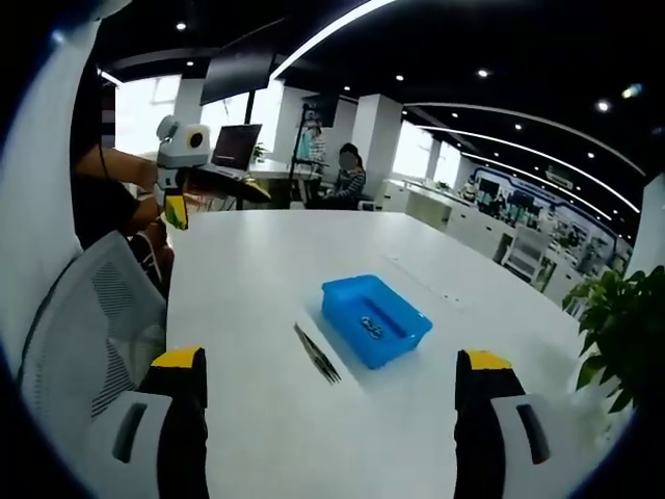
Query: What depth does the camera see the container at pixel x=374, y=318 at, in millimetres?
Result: About 389 mm
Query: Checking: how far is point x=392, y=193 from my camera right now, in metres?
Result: About 3.509 m
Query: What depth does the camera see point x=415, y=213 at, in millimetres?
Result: About 3228 mm
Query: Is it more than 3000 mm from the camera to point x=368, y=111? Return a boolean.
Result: True
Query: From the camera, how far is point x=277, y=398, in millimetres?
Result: About 219 mm
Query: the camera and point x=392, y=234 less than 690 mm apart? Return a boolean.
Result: False
